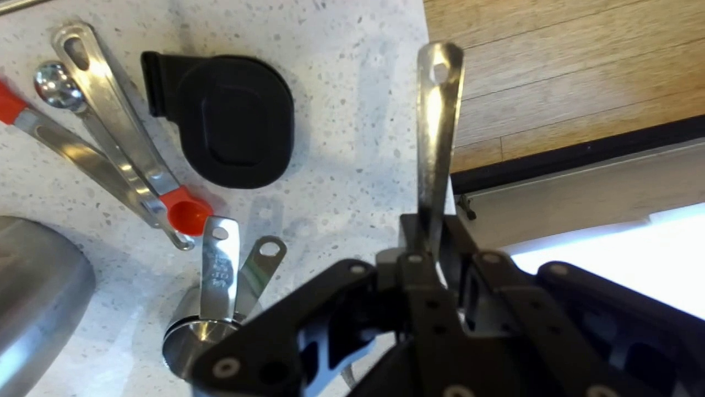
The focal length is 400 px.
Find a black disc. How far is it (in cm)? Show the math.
Pixel: (237, 122)
Endpoints: (214, 183), (219, 55)
Apparent span = sqrt((219 - 214)**2 + (183 - 55)**2) = 128 px
Actual span ~ 6.2 cm
Depth = focal length * actual span / apparent span = 400 * 6.2 / 128 = 19.4 cm
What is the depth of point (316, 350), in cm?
10.2
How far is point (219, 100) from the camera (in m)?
0.183
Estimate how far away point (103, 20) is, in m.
0.177
